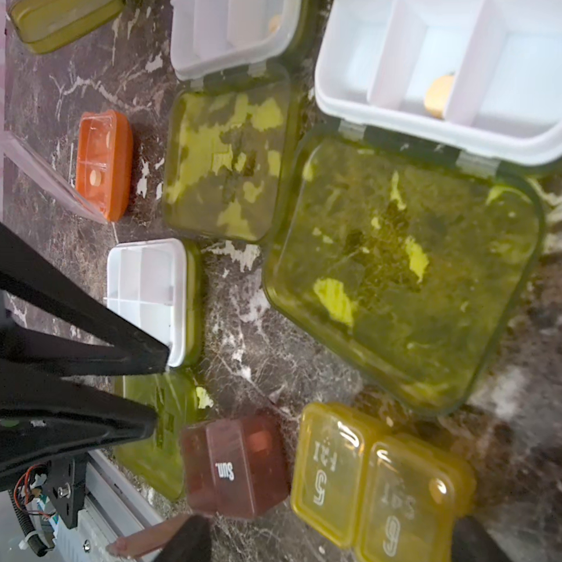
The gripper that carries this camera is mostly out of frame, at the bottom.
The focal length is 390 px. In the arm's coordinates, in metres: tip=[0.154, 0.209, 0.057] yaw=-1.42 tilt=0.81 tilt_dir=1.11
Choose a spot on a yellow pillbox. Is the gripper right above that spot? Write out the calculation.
Yellow pillbox: pixel (379, 499)
Spot straight below the gripper: (390, 494)
Error right in the picture ≈ -0.003 m
Error up in the picture ≈ -0.003 m
Picture right, in the arm's axes = (cos(yaw), sin(yaw)) = (cos(-1.42), sin(-1.42)) = (0.150, -0.989)
Picture up, in the arm's axes = (-sin(yaw), cos(yaw)) = (0.989, 0.150)
Move = error right × picture right + error up × picture up = -0.003 × (0.150, -0.989) + (-0.003) × (0.989, 0.150) = (-0.003, 0.003) m
New position = tip + move = (0.154, 0.209) + (-0.003, 0.003) = (0.151, 0.212) m
Distance to move = √((-0.003)² + 0.003²) = 0.004 m
Lined up (within 0.02 m)? 0.004 < 0.02, so yes
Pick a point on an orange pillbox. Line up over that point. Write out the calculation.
Orange pillbox: pixel (102, 164)
Spot straight below the gripper: (390, 494)
Error right in the picture ≈ -0.236 m
Error up in the picture ≈ 0.140 m
Picture right, in the arm's axes = (cos(yaw), sin(yaw)) = (cos(-1.42), sin(-1.42)) = (0.150, -0.989)
Picture up, in the arm's axes = (-sin(yaw), cos(yaw)) = (0.989, 0.150)
Move = error right × picture right + error up × picture up = -0.236 × (0.150, -0.989) + 0.140 × (0.989, 0.150) = (0.103, 0.254) m
New position = tip + move = (0.154, 0.209) + (0.103, 0.254) = (0.257, 0.463) m
Distance to move = √(0.103² + 0.254²) = 0.274 m
Lined up before the move (within 0.02 m)? 0.274 ≥ 0.02, so no
